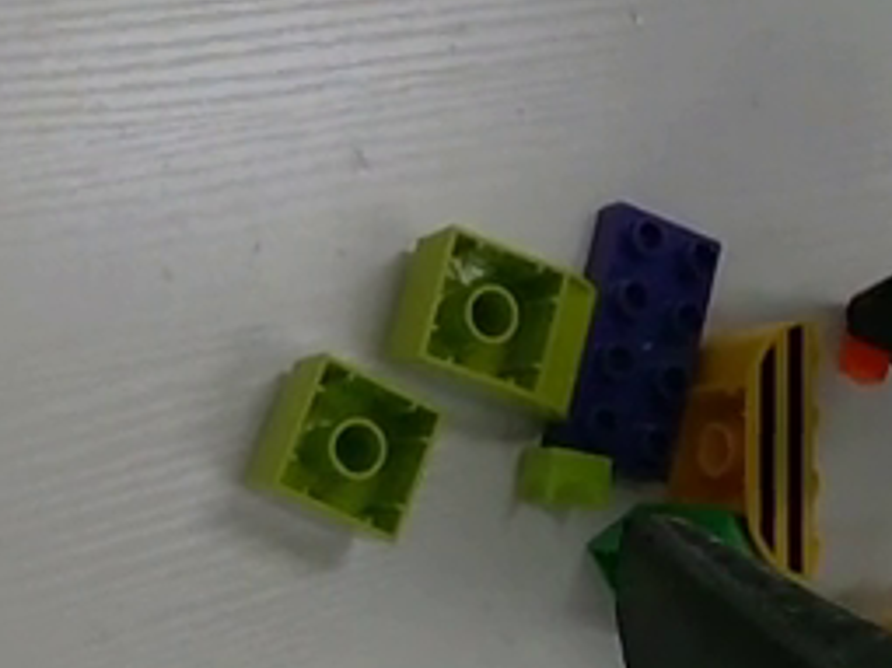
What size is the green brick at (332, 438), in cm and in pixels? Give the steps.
Real span: about 3.6 cm
Edge pixels: (269, 412), (418, 474)
Span in the image = sqrt((418 - 269)^2 + (474 - 412)^2) = 161 px
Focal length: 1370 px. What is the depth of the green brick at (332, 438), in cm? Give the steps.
Distance = focal length * real span / span in the image = 1370 * 3.6 / 161 = 30.6 cm
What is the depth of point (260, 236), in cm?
31.6
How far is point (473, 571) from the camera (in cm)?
32.9
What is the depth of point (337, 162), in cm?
32.3
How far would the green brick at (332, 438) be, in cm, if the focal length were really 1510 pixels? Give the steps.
Distance = focal length * real span / span in the image = 1510 * 3.6 / 161 = 33.8 cm
